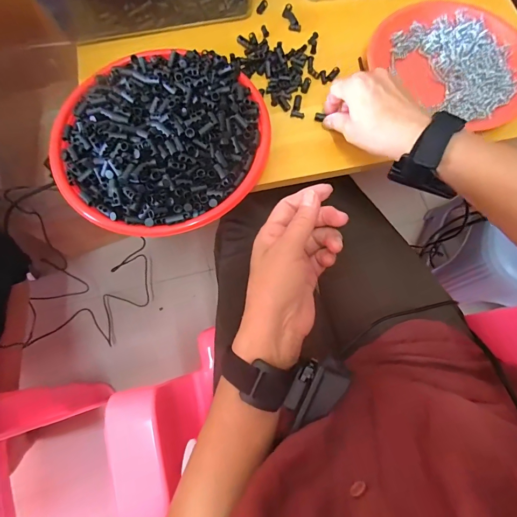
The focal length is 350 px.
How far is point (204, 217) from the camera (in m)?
0.365
